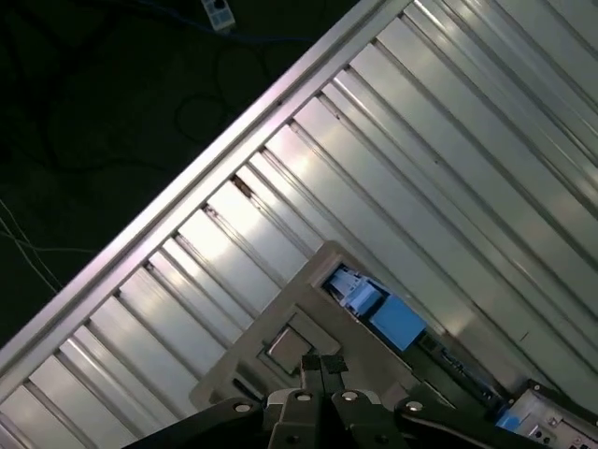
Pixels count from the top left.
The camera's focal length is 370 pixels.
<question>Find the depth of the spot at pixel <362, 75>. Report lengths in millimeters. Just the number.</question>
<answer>376</answer>
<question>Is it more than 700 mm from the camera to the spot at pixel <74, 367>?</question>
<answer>no</answer>
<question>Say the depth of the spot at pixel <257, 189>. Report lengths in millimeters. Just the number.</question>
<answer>369</answer>
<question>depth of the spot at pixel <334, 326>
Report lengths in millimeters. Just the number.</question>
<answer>357</answer>
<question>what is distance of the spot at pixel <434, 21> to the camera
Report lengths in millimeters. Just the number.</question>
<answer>382</answer>
